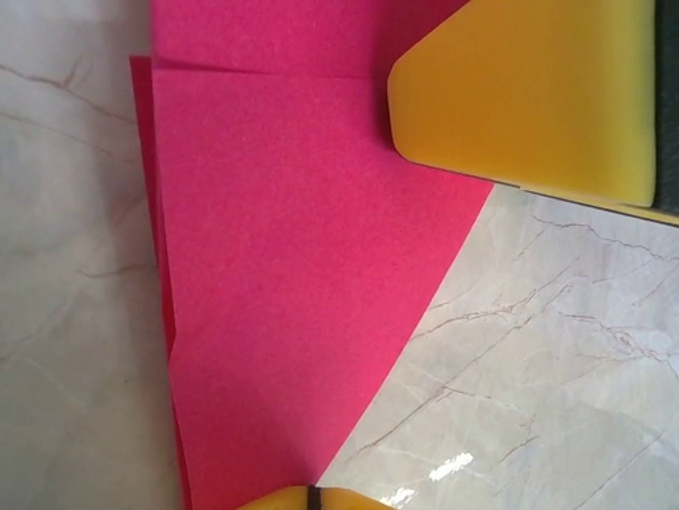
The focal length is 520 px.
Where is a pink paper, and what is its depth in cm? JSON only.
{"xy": [313, 245], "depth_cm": 8.4}
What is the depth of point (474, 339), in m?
0.12
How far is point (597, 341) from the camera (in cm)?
15.5
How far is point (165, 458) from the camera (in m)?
0.08
